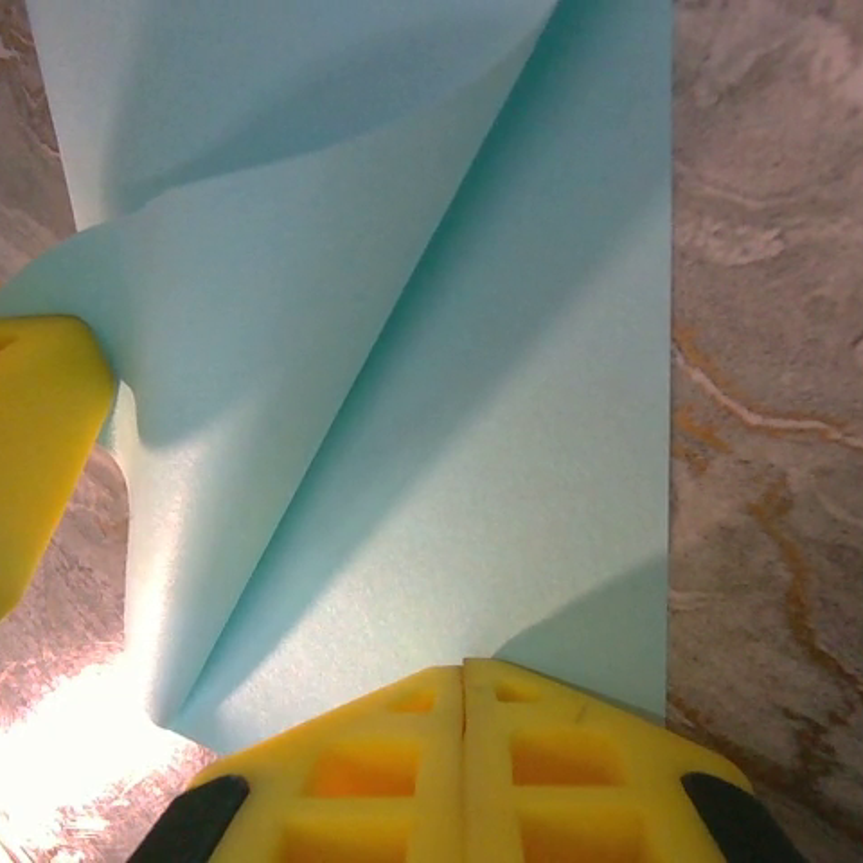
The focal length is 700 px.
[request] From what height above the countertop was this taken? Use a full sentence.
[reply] The lens's height over the countertop is 0.066 metres.
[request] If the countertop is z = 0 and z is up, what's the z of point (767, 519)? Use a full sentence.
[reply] Point (767, 519) is 0.000 metres above the countertop.
